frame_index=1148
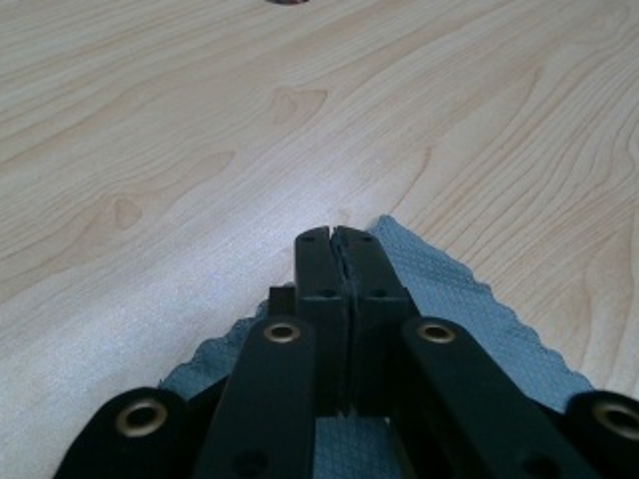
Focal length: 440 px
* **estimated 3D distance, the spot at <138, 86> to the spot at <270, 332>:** 19.2 centimetres
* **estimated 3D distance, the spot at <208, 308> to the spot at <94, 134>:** 10.3 centimetres
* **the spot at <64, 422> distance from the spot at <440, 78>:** 25.5 centimetres
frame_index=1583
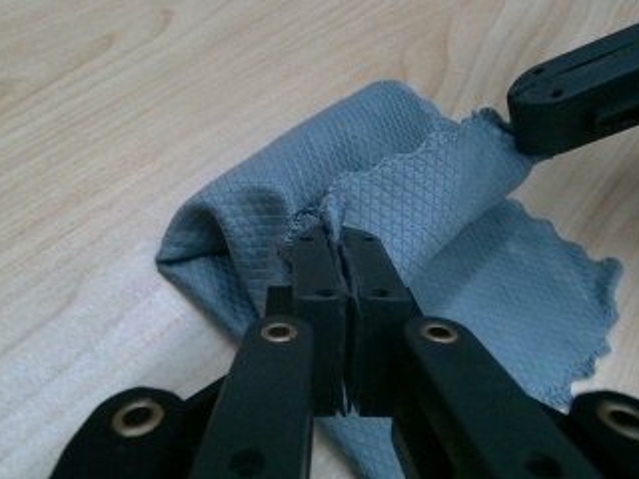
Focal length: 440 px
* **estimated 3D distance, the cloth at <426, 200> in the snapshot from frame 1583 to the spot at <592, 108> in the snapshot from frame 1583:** 6.2 centimetres
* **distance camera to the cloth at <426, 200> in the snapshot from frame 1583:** 10.8 centimetres
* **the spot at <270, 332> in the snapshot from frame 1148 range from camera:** 7.4 centimetres
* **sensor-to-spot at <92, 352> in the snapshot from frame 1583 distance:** 12.1 centimetres
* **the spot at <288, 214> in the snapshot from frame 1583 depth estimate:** 11.0 centimetres
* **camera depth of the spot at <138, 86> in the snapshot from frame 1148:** 21.8 centimetres
